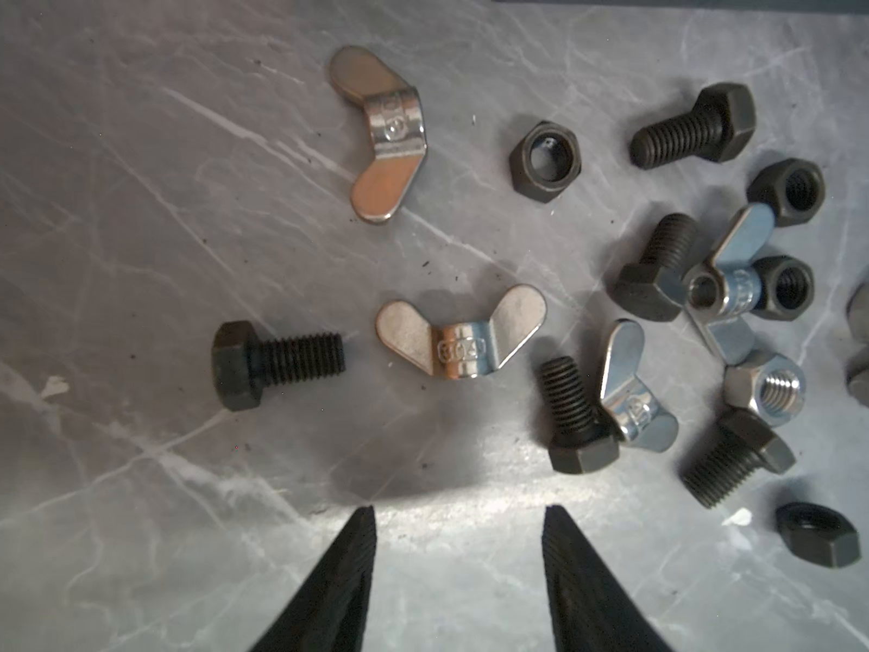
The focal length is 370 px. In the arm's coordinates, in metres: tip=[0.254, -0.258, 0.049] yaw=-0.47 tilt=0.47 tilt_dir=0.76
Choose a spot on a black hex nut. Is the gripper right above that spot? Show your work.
Black hex nut: pixel (819, 535)
Where the gripper would land: (439, 470)
Gap right in the picture ≈ 0.140 m
Gap up in the picture ≈ -0.025 m
Picture right, in the arm's axes = (cos(yaw), sin(yaw)) = (cos(-0.47), sin(-0.47)) = (0.892, -0.453)
Picture up, in the arm's axes = (-sin(yaw), cos(yaw)) = (0.453, 0.892)
Move = gap right × picture right + gap up × picture up = 0.140 × (0.892, -0.453) + (-0.025) × (0.453, 0.892) = (0.114, -0.086) m
Target = tip + move = (0.254, -0.258) + (0.114, -0.086) = (0.368, -0.344) m
Length of the move = √(0.114² + (-0.086)²) = 0.143 m
Lined up (within 0.02 m)? 0.143 ≥ 0.02, so no
